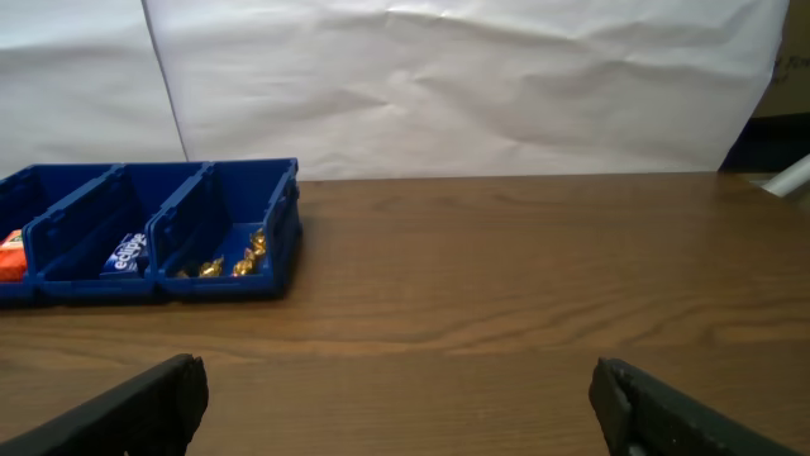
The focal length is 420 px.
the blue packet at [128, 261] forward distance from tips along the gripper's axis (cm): 25.2
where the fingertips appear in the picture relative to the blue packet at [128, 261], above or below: below
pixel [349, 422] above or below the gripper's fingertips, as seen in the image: below
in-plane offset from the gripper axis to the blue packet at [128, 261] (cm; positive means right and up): [-26.5, -13.6]
